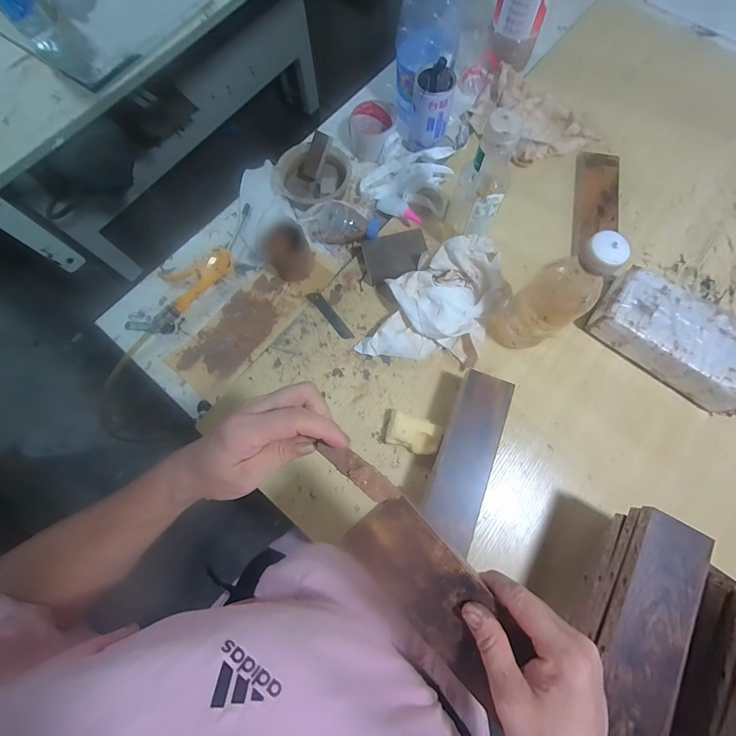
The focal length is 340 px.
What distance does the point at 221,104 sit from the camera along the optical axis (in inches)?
50.77

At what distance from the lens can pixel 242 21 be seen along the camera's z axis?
3.749 ft

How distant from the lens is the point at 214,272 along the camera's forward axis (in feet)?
1.84

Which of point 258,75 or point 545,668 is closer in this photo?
point 545,668

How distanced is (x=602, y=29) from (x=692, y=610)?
1018mm

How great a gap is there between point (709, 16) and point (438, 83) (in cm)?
71.2

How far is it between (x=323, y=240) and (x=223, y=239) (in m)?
0.19

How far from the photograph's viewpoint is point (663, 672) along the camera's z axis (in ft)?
1.01

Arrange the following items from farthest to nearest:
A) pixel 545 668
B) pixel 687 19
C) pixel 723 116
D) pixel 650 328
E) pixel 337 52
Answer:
pixel 337 52 > pixel 687 19 > pixel 723 116 > pixel 650 328 > pixel 545 668

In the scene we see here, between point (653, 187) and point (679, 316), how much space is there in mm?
298

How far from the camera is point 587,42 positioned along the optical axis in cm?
70.0

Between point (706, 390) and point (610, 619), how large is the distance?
1.072 feet

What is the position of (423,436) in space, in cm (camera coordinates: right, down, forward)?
(7.4, 9.2, 46.3)

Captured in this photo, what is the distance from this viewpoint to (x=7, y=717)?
16.0 cm

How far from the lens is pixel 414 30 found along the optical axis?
0.55 metres

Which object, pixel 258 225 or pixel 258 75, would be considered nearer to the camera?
pixel 258 225

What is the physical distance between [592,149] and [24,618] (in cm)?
93.9

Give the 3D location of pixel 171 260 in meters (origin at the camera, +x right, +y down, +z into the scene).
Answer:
(-0.333, -0.181, 0.583)

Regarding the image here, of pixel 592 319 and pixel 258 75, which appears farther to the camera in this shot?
pixel 258 75

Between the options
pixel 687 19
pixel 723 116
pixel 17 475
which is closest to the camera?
pixel 723 116

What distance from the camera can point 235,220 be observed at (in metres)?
0.61

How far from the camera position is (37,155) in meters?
0.66

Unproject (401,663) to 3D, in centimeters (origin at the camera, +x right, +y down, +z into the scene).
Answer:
(2.9, 25.7, 29.9)
